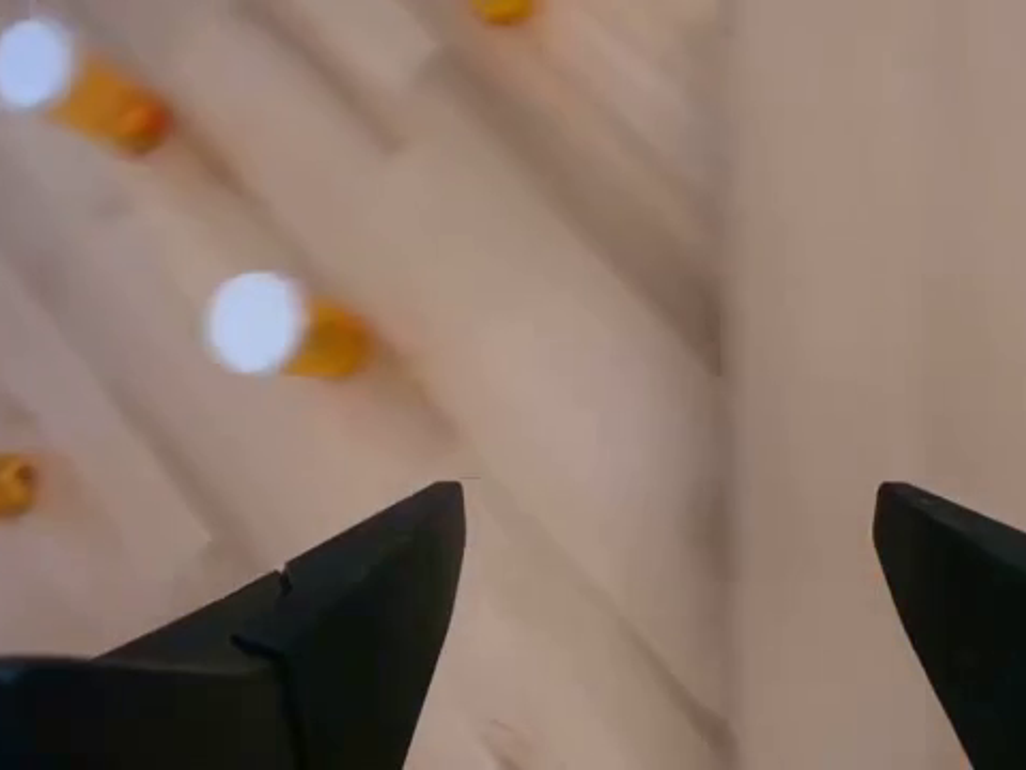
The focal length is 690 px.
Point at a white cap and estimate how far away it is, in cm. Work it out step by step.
Position in the image: (259, 309)
Edge pixels: (257, 272), (257, 373)
Size in the image = 373 - 272 = 101 px
Physical size ≈ 4.4 cm
Distance = focal length * physical size / size in the image = 690 * 4.4 / 101 = 30.1 cm
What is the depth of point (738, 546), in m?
0.272
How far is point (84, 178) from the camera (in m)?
0.405
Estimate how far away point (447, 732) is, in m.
0.332
